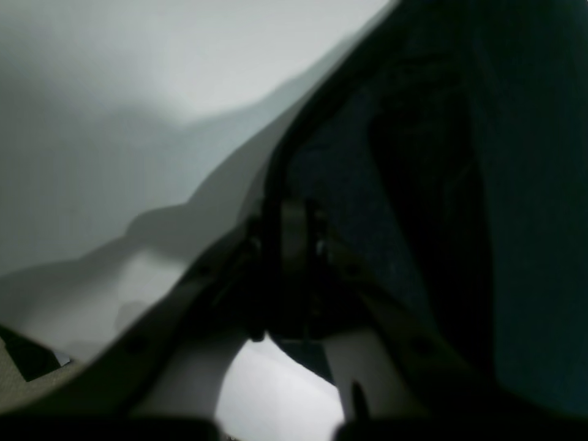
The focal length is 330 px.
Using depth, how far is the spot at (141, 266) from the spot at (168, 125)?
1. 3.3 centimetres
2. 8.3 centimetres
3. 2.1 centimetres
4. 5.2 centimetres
4.

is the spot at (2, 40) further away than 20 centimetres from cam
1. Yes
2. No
2.

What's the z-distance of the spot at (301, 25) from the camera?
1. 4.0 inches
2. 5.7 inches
2.

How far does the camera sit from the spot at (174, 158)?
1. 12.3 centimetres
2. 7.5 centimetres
1.

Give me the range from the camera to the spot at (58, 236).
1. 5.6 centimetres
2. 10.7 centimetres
2.

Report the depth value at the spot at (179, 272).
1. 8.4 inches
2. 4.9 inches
2.

